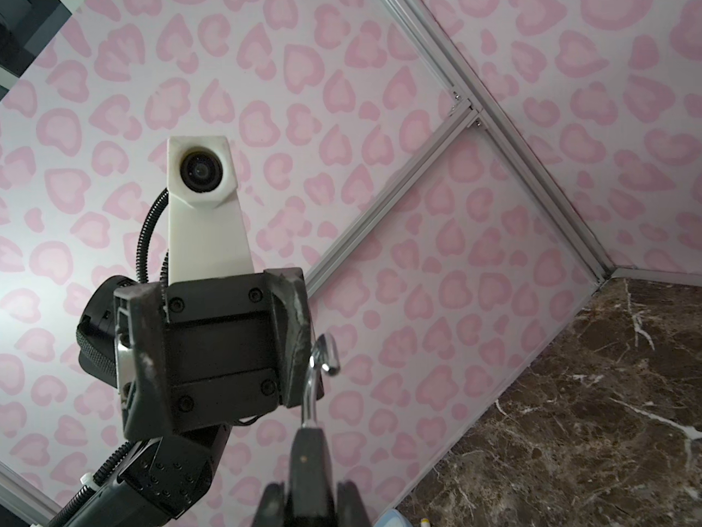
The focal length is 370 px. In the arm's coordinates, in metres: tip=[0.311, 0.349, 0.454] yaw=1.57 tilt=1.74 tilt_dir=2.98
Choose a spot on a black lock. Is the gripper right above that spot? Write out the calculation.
Black lock: pixel (310, 464)
Going straight down, the gripper lands: below the picture
Error right in the picture ≈ 0.009 m
Error up in the picture ≈ -0.002 m
Picture right, in the arm's axes = (cos(yaw), sin(yaw)) = (cos(1.57), sin(1.57)) = (0.001, 1.000)
Picture up, in the arm's axes = (-sin(yaw), cos(yaw)) = (-1.000, 0.001)
Move = error right × picture right + error up × picture up = 0.009 × (0.001, 1.000) + (-0.002) × (-1.000, 0.001) = (0.002, 0.009) m
Target = tip + move = (0.311, 0.349) + (0.002, 0.009) = (0.313, 0.358) m
Length of the move = √(0.002² + 0.009²) = 0.009 m
Lined up (within 0.02 m)? 0.009 < 0.02, so yes
